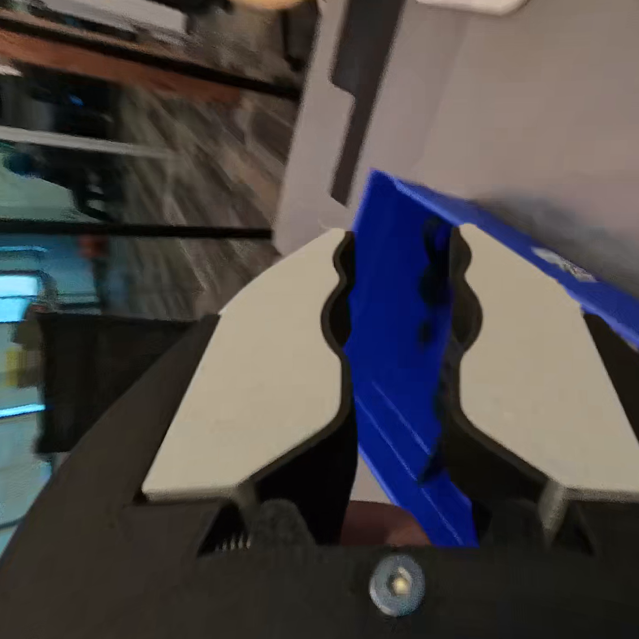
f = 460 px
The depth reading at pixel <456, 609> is 2 inches.
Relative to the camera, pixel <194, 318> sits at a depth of 148 inches.
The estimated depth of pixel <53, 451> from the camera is 52 inches.
